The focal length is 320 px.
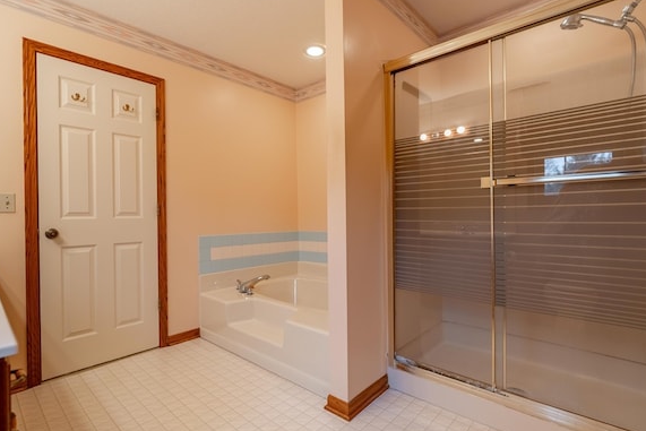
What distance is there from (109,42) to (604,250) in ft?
9.63

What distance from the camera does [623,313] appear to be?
1.27 m

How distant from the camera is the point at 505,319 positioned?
5.20 feet

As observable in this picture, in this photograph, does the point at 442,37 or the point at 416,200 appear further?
the point at 442,37

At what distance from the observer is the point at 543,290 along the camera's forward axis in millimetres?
1439

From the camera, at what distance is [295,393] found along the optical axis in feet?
5.72

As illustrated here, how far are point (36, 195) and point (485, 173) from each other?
2.43 m

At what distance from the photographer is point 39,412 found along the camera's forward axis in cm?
153

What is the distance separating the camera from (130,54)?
6.99 feet

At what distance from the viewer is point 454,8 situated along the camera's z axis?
2.02 metres

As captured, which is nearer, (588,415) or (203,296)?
(588,415)

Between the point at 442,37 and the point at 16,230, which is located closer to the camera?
the point at 16,230

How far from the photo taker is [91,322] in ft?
6.50

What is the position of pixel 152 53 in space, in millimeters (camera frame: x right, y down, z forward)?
(-1223, -1156, 2235)

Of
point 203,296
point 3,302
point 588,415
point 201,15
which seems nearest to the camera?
point 588,415

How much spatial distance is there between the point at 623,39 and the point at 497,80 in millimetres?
498

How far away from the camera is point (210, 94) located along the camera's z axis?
8.42 ft

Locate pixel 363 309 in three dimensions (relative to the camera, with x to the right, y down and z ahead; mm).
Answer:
(212, 493, 1683)

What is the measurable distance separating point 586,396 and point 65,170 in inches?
117

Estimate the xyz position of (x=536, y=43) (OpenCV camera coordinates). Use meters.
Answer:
(1.02, -0.82, 1.54)

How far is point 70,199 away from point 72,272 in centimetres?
44

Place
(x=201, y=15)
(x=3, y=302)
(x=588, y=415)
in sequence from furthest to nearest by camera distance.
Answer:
1. (x=201, y=15)
2. (x=3, y=302)
3. (x=588, y=415)

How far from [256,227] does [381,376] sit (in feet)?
5.46
